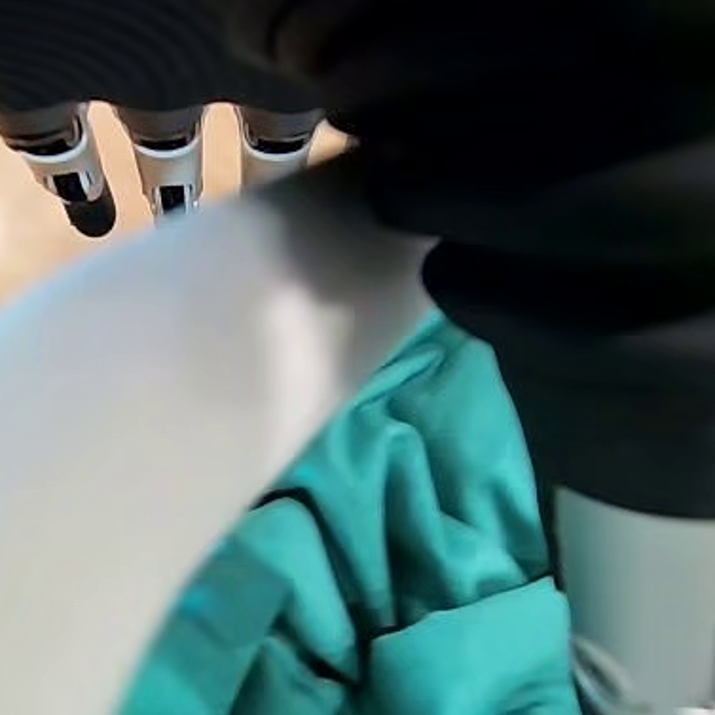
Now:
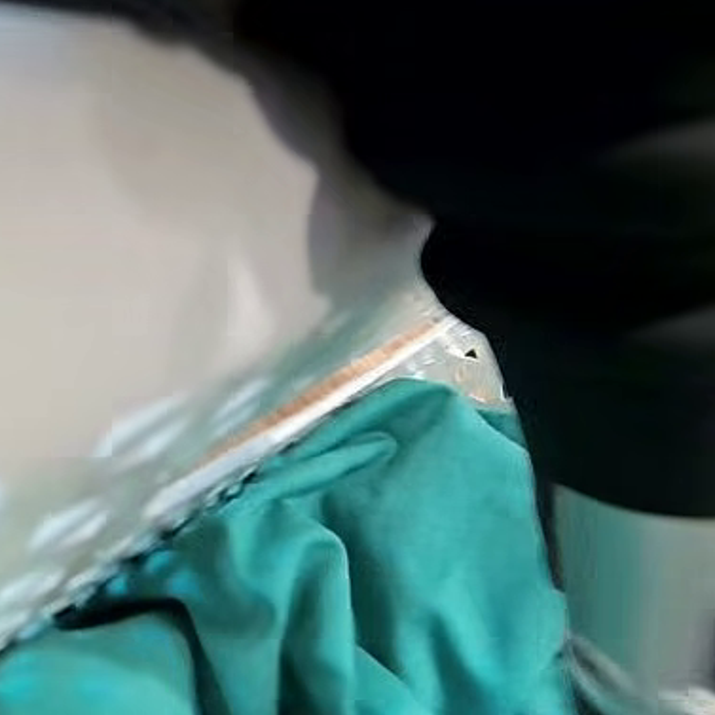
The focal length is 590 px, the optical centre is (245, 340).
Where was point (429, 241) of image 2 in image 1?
on the gripper
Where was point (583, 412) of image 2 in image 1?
on the gripper
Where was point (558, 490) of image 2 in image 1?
on the gripper
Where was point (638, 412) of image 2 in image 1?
on the gripper
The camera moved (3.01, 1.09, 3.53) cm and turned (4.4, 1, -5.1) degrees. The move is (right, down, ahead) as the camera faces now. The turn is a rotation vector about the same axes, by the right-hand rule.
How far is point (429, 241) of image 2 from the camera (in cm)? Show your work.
Match in image 1: it moves with the camera, so can't triangulate
Estimated depth ≈ 6.8 cm
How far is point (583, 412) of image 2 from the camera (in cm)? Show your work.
Match in image 1: it moves with the camera, so can't triangulate
Estimated depth ≈ 6.4 cm
